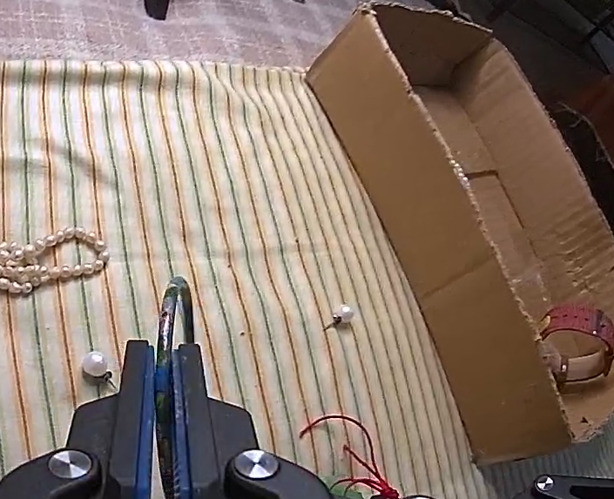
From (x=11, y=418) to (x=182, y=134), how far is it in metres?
0.149

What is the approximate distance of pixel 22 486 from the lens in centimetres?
6.6

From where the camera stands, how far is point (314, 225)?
0.874ft

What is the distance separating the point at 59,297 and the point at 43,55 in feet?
0.406

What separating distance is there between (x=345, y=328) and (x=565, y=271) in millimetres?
224

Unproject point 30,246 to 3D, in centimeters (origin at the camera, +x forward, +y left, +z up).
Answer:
(17.5, 9.9, 0.1)

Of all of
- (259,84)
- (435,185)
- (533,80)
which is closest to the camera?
(435,185)

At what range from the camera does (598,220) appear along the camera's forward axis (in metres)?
0.358

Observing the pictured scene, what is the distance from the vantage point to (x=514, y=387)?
243mm

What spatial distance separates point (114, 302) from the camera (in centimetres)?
19.0

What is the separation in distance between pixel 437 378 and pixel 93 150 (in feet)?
0.670

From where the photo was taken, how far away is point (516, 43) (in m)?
1.767

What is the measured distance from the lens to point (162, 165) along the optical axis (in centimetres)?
22.8

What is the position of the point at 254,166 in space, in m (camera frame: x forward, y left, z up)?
(0.259, 0.025, 0.040)

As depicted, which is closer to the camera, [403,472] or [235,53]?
[403,472]

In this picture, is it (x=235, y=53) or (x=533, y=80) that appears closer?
(x=235, y=53)

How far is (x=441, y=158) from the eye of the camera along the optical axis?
25.1 centimetres

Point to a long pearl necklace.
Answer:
(7, 269)
